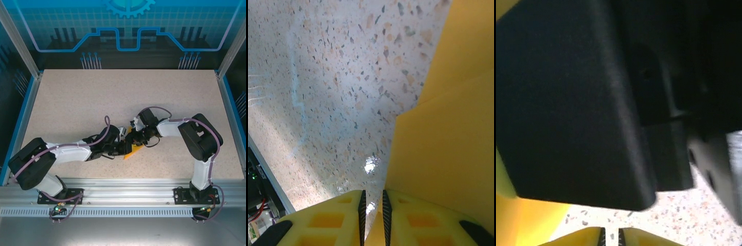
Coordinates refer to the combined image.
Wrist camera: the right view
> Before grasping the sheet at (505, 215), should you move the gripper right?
nope
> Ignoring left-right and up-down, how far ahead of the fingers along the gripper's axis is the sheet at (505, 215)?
around 1.8 cm
